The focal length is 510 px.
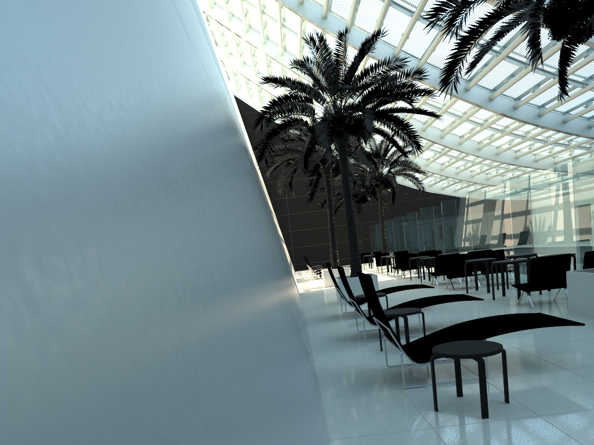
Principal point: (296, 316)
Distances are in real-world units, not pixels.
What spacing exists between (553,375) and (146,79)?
15.5 ft

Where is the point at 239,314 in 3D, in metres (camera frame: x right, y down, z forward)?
(-0.17, 0.00, 1.46)

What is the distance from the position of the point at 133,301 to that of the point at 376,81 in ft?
40.7

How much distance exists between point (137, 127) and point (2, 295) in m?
0.72

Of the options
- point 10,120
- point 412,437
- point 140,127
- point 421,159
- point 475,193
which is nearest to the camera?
point 10,120

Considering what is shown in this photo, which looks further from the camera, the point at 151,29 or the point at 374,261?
the point at 374,261

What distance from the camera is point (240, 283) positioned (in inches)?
68.5

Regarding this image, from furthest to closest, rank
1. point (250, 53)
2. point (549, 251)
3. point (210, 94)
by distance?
point (250, 53) → point (549, 251) → point (210, 94)

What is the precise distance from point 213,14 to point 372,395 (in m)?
24.4

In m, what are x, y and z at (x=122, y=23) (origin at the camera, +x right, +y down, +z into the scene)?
(-0.42, -0.70, 1.21)

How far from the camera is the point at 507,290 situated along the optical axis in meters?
11.7

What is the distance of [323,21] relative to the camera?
18042 mm

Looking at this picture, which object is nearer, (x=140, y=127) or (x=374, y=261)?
(x=140, y=127)

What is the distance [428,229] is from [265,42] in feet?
39.0

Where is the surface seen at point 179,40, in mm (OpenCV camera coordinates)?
(-652, -1533, 2809)

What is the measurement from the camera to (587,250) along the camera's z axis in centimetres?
989

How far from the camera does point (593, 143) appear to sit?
2173 cm

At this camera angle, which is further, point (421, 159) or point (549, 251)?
point (421, 159)

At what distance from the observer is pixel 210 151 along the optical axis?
7.77 ft

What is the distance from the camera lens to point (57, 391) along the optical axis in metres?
0.38

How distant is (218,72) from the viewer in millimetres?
10524

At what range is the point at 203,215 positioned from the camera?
1442 millimetres

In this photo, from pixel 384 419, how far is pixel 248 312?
2.79 metres
